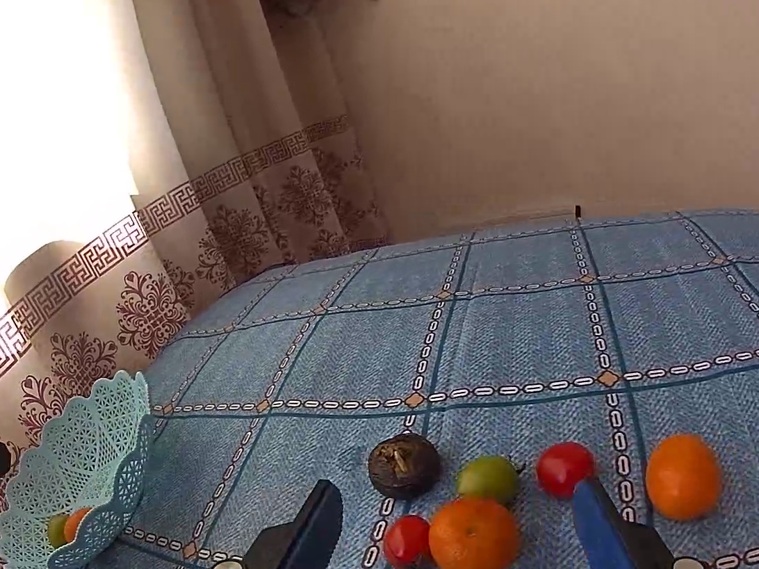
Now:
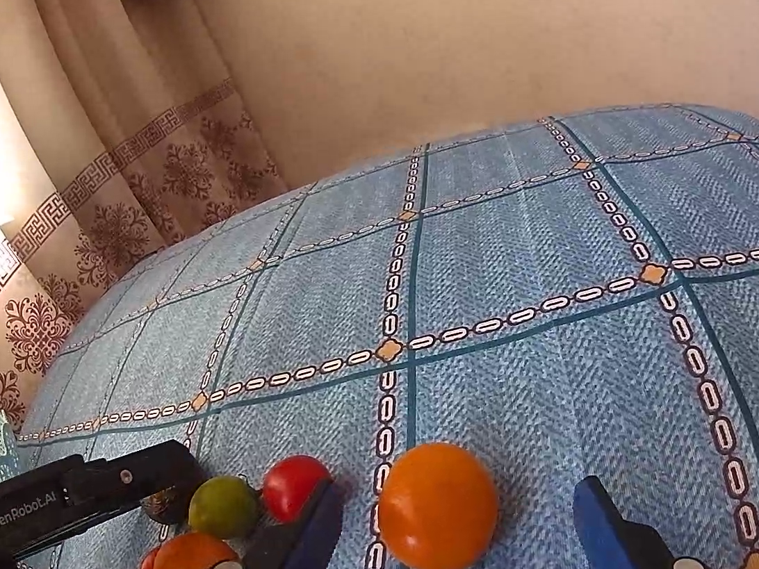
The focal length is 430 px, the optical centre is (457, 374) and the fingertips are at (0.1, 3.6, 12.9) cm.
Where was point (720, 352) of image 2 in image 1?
out of view
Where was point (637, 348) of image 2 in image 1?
out of view
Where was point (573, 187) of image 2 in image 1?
[716, 278]
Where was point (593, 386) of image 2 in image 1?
[755, 413]
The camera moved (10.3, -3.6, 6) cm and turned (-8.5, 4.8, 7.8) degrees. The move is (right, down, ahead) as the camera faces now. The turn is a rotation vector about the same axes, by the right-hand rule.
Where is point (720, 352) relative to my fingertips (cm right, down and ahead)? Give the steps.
Match in image 1: out of view, so can't triangulate
Depth by eye ≈ 14.4 cm
Right of the camera ≈ 10.2 cm
Down from the camera ≈ -0.9 cm
Offset = (right, down, depth) - fingertips = (10.2, -0.9, 14.4) - (0.1, 3.6, 12.9) = (10.1, -4.5, 1.5) cm
Between the fingers? no
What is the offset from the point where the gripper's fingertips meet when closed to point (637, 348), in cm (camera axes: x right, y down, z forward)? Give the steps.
Match in image 1: out of view, so can't triangulate
Depth by eye ≈ 16.0 cm
Right of the camera ≈ 7.2 cm
Down from the camera ≈ -1.0 cm
Offset = (right, down, depth) - fingertips = (7.2, -1.0, 16.0) - (0.1, 3.6, 12.9) = (7.1, -4.6, 3.1) cm
Between the fingers? no
